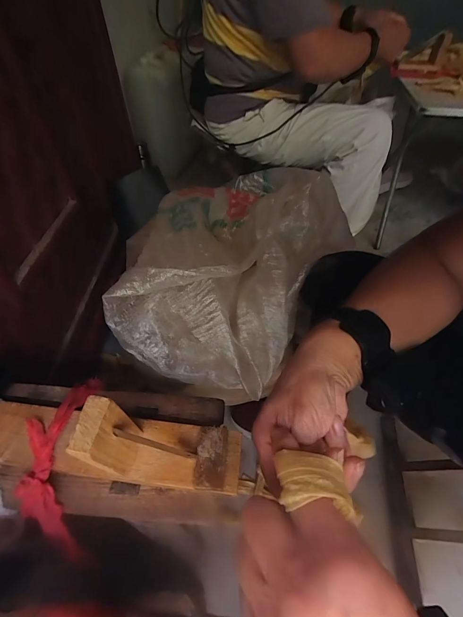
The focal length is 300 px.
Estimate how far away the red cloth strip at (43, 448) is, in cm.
32.1
